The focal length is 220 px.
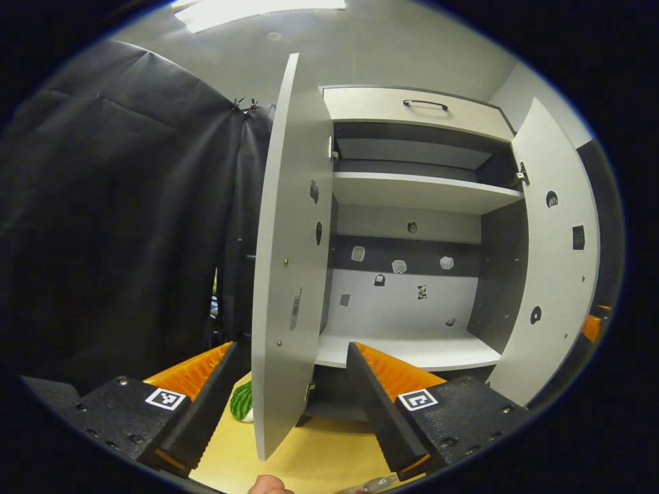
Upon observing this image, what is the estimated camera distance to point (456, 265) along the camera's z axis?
61.2cm

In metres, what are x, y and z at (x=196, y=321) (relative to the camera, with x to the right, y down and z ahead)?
(-0.431, 0.284, 0.590)

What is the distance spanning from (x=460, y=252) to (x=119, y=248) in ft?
3.14

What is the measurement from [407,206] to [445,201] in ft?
0.45

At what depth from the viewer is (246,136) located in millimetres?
801

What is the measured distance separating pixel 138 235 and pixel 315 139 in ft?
1.64

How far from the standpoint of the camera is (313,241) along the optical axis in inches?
10.61

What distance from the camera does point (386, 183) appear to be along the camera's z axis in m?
0.46

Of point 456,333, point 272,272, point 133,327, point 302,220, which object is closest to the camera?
point 272,272

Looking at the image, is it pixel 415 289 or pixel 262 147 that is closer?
pixel 415 289

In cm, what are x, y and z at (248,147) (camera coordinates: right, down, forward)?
(-32.6, -48.1, 79.3)

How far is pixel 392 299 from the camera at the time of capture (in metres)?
0.65

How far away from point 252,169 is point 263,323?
0.81 meters

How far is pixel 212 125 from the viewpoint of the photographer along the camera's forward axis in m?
0.60

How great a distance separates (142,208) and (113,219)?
9.4 centimetres

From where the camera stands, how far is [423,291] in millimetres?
627

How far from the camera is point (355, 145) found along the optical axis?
1.876ft

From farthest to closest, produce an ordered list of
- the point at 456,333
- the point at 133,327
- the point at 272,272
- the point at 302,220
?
the point at 456,333 > the point at 133,327 > the point at 302,220 > the point at 272,272

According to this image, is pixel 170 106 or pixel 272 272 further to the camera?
pixel 170 106

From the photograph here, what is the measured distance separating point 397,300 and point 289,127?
0.62 m

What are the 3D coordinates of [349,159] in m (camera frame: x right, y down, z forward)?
(0.079, -0.340, 0.700)

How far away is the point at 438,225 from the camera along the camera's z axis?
638 mm
